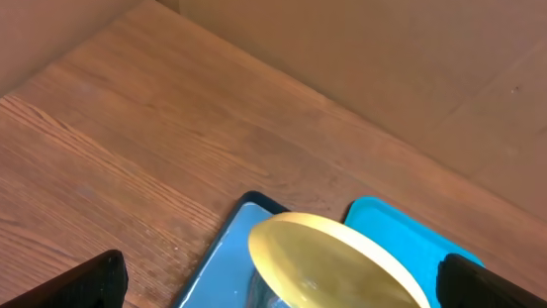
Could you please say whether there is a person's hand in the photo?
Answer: No, there is no person's hand in view.
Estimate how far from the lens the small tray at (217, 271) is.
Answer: 20 in
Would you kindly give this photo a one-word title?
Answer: Tableware
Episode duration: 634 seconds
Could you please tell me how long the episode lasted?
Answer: 634 seconds
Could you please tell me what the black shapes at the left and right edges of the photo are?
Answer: They are the fingers of the gripper.
